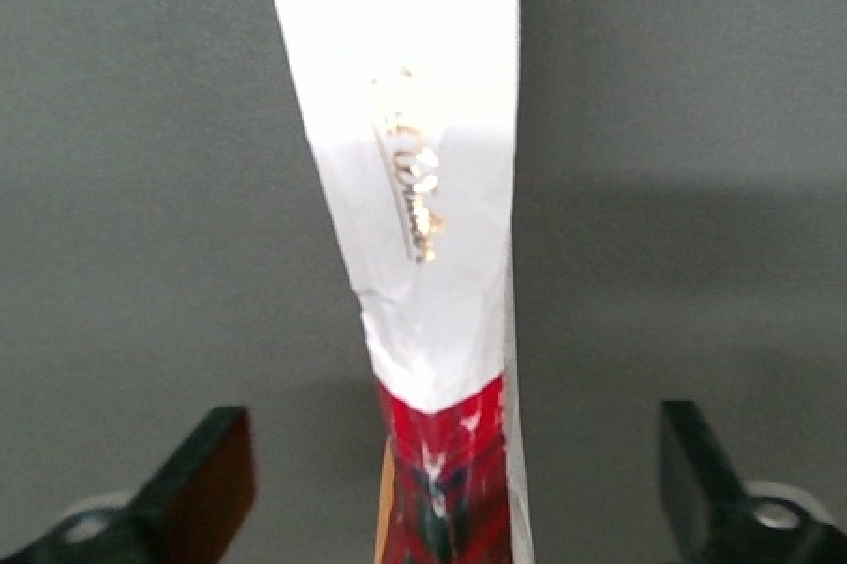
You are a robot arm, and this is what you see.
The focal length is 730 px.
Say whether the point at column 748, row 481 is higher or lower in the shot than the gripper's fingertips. In the shot, the point at column 748, row 481 appears lower than the gripper's fingertips.
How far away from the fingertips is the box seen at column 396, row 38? The gap is 9.6 centimetres.
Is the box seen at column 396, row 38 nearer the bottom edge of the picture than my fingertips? No.
